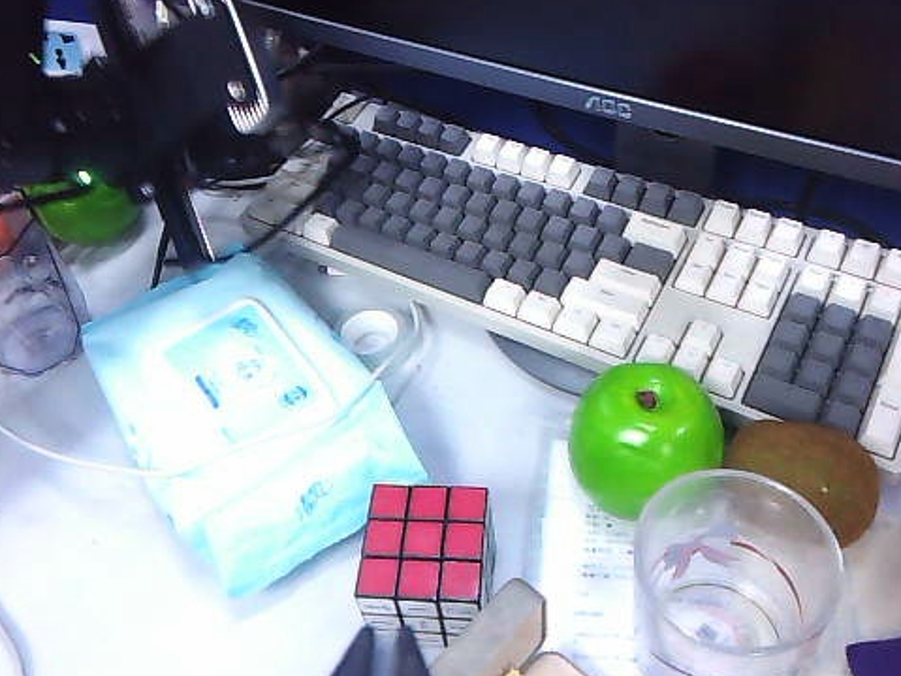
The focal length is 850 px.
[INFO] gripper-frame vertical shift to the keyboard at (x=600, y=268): 17.2 cm down
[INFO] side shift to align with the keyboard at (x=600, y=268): 8.4 cm to the right
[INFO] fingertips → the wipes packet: 41.0 cm
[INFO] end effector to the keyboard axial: 39.6 cm
